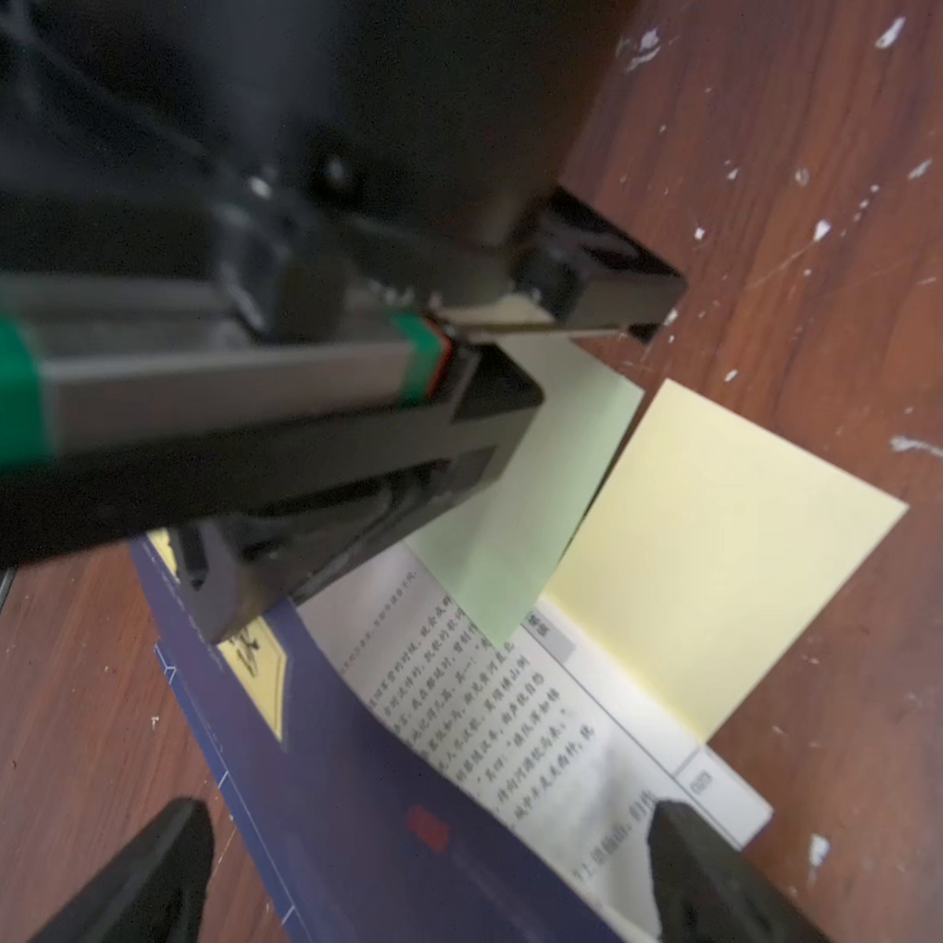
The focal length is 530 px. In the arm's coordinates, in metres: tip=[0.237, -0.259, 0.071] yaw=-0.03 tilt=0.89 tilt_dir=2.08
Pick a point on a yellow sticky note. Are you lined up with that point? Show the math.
Yellow sticky note: at (714, 556)
Going straight down, the gripper lands at: (544, 740)
Gap right in the picture: about 0.046 m
Gap up in the picture: about 0.043 m
Picture right, in the arm's axes = (cos(yaw), sin(yaw)) = (cos(-0.03), sin(-0.03)) = (1.000, -0.030)
Picture up, in the arm's axes = (-sin(yaw), cos(yaw)) = (0.030, 1.000)
Move = gap right * picture right + gap up * picture up = 0.046 * (1.000, -0.030) + 0.043 * (0.030, 1.000) = (0.047, 0.042) m
Target = tip + move = (0.237, -0.259) + (0.047, 0.042) = (0.284, -0.217) m
Distance to move = sqrt(0.047^2 + 0.042^2) = 0.063 m
Lined up (within 0.02 m)? 0.063 >= 0.02, so no
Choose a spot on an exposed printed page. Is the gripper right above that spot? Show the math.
Exposed printed page: at (492, 701)
Going straight down, the gripper lands at: (544, 740)
Gap right in the picture: about -0.015 m
Gap up in the picture: about 0.009 m
Picture right, in the arm's axes = (cos(yaw), sin(yaw)) = (cos(-0.03), sin(-0.03)) = (1.000, -0.030)
Picture up, in the arm's axes = (-sin(yaw), cos(yaw)) = (0.030, 1.000)
Move = gap right * picture right + gap up * picture up = -0.015 * (1.000, -0.030) + 0.009 * (0.030, 1.000) = (-0.015, 0.009) m
Target = tip + move = (0.237, -0.259) + (-0.015, 0.009) = (0.222, -0.250) m
Distance to move = sqrt((-0.015)^2 + 0.009^2) = 0.017 m
Lined up (within 0.02 m)? 0.017 < 0.02, so yes
